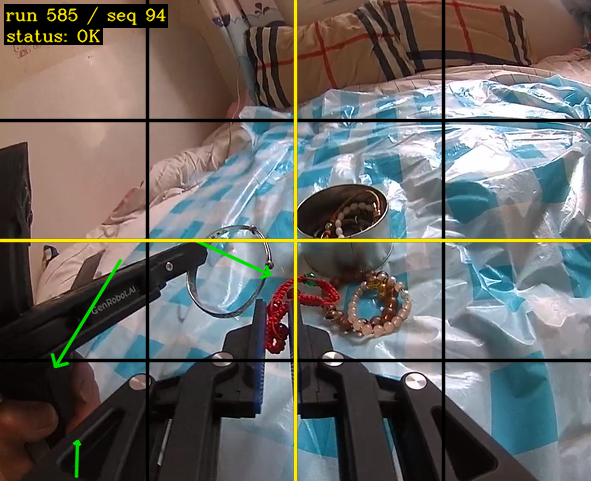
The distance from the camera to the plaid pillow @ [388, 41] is 28.5 inches.
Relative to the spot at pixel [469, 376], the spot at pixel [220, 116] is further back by 42.3 inches.
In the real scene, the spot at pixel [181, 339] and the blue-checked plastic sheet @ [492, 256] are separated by 11.2 inches, point to point.
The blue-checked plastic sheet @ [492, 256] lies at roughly 7.4 inches from the camera.
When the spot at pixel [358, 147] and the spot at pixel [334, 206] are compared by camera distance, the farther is the spot at pixel [358, 147].
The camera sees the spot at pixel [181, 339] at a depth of 8.2 inches.
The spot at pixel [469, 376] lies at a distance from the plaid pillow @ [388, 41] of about 40.6 inches.
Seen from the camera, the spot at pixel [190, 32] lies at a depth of 39.1 inches.
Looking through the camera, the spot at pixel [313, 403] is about 2.4 inches away.
